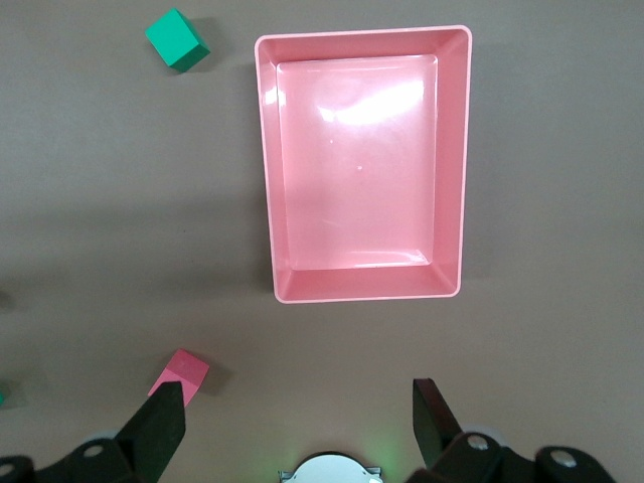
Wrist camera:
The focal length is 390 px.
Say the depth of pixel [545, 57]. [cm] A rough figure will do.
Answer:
roughly 51 centimetres
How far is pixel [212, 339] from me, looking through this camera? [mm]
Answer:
roughly 637 millimetres
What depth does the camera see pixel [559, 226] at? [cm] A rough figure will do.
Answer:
roughly 58 centimetres
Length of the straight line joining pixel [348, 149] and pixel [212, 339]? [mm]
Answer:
roughly 373 millimetres
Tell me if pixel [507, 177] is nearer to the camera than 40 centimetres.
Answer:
no
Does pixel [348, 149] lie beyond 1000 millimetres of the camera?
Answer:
no
